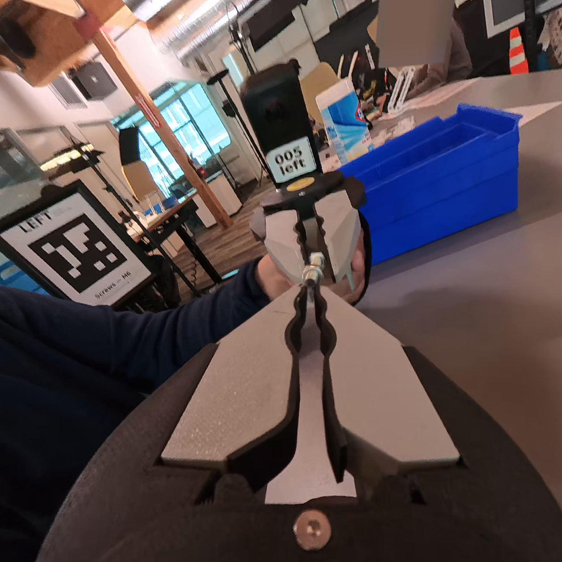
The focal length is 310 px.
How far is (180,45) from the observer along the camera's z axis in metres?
5.67

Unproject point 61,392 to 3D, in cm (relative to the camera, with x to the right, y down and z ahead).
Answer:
(-24.3, 12.9, 36.0)

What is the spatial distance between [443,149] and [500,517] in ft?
1.89

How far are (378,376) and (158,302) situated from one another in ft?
7.03

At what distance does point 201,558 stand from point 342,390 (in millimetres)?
45

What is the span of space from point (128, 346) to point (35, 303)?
112mm

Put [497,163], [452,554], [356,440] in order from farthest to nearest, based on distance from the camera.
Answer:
[497,163] > [356,440] > [452,554]

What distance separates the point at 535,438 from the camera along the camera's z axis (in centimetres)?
16.1

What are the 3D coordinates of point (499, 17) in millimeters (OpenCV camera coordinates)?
(698, -818, 1021)

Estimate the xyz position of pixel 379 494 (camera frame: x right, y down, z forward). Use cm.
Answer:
(1.8, 4.0, 5.1)

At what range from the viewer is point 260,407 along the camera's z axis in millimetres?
73

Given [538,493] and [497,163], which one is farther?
[497,163]

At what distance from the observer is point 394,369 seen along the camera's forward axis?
8.1 centimetres

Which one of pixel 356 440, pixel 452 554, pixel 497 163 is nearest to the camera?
pixel 452 554

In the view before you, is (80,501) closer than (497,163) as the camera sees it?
Yes

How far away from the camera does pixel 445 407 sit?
0.07 m

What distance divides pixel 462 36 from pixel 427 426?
2.24 meters

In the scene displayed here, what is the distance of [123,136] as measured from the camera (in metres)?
2.30

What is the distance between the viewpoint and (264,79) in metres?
0.24

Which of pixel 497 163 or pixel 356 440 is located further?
pixel 497 163

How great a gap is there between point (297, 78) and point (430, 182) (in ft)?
0.65

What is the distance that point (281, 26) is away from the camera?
1.47 metres

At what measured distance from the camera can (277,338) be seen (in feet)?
0.32
